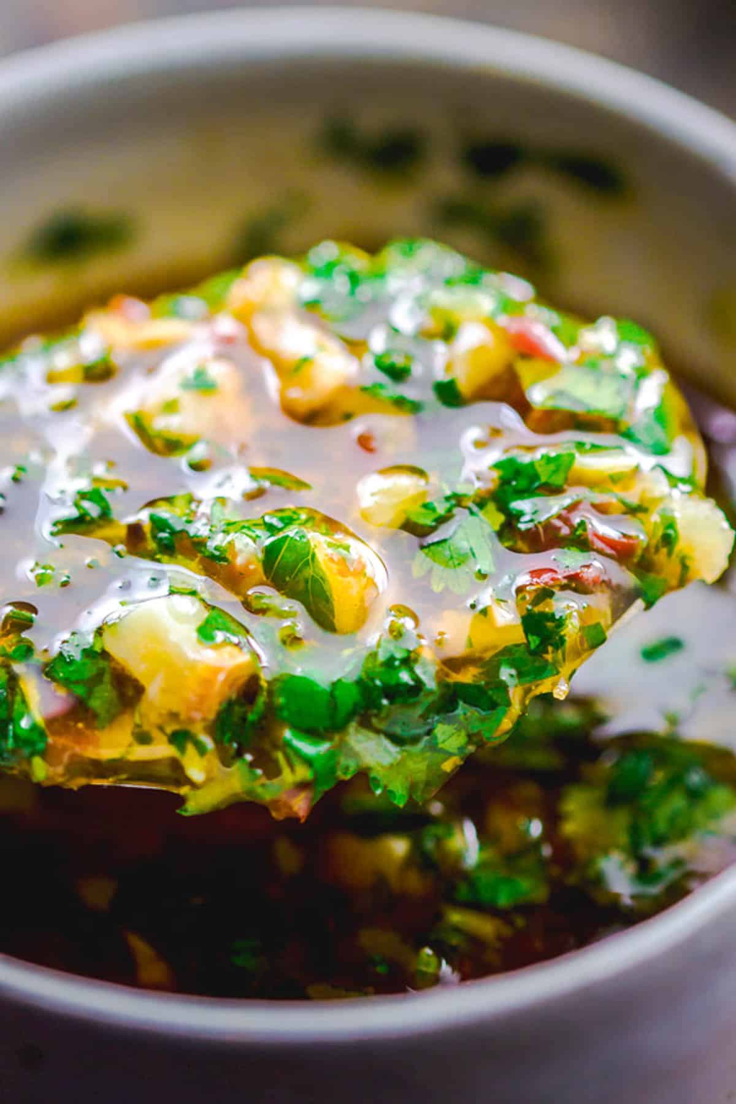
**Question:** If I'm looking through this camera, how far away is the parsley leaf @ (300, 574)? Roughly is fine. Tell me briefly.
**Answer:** Maybe 13 cm.

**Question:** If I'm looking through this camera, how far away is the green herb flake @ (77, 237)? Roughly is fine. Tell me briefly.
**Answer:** Maybe 17 cm.

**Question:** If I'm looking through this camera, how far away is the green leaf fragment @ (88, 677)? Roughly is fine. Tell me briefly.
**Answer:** Maybe 13 cm.

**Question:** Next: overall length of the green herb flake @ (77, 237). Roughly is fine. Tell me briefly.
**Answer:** Looks like 1 cm.

